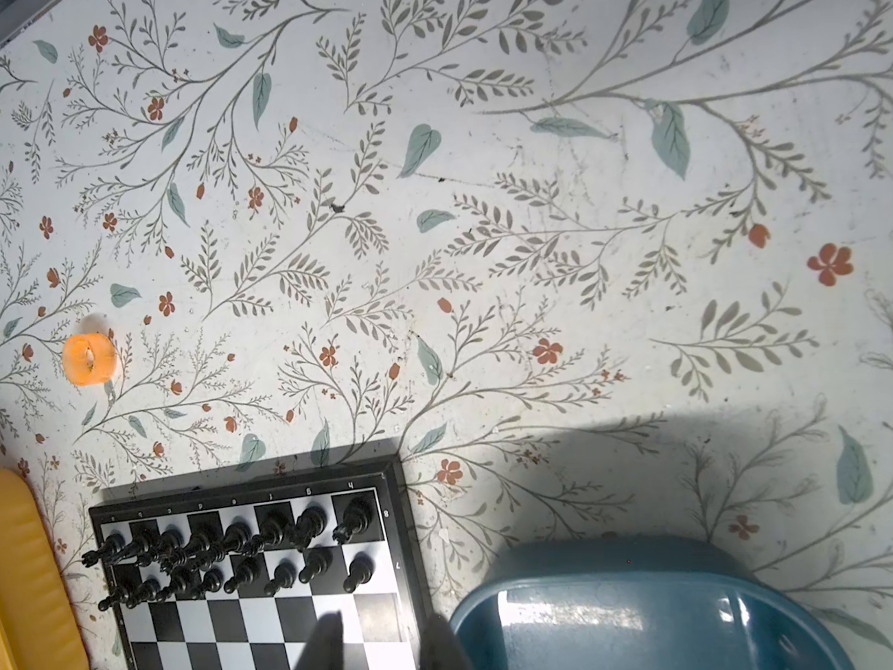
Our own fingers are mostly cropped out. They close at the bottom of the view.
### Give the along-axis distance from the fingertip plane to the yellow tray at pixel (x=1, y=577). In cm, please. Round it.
21cm

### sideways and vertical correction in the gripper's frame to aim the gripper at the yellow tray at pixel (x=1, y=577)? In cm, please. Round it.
31cm to the left; 22cm down

